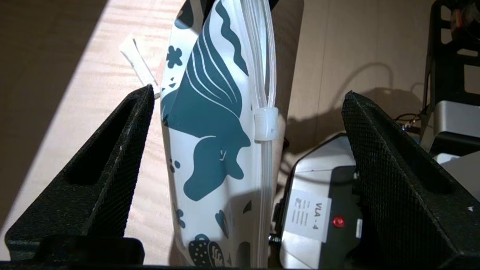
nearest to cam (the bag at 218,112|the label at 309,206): The bag
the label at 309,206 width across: 10 cm
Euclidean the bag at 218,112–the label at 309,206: 68 cm
